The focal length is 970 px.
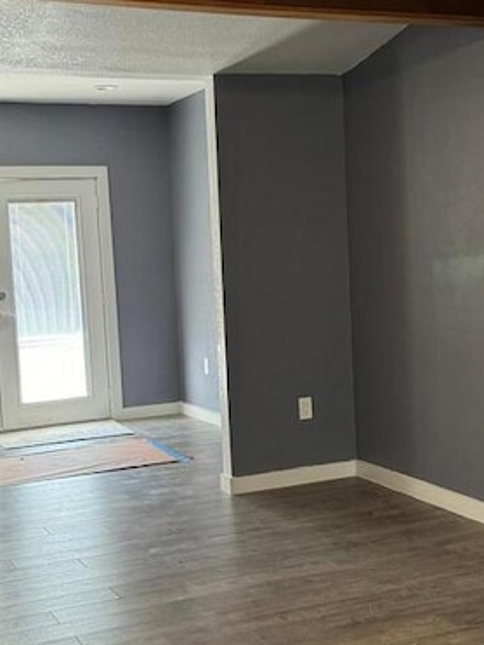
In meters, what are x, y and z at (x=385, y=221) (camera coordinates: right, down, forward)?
(0.76, -0.53, 5.07)

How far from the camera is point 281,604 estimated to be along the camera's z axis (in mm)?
3577

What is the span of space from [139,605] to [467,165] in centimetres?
242

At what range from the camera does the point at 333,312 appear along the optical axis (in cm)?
543

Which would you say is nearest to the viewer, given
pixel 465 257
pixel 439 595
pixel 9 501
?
pixel 439 595

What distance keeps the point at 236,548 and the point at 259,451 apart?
1.07 meters

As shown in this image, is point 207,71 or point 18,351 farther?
point 18,351

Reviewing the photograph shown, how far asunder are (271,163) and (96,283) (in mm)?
2808

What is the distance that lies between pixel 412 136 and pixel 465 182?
481 mm

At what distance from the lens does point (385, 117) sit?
4989mm

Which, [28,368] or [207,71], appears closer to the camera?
[207,71]

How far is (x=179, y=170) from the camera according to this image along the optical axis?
7.70 meters

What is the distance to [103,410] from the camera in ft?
25.5

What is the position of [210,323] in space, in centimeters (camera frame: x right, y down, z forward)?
(-23, 1, 735)

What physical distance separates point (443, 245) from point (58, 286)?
3.79 metres

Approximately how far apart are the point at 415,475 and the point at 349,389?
2.32 feet

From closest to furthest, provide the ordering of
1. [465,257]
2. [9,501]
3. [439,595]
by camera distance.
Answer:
[439,595] → [465,257] → [9,501]

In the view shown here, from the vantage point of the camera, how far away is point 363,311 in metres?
5.35

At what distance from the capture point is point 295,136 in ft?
17.4

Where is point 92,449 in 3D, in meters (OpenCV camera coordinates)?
(-1.01, 0.87, 6.61)

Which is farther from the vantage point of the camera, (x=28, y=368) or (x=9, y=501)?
(x=28, y=368)

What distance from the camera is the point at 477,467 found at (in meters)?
4.50

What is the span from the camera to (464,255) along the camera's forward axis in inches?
178
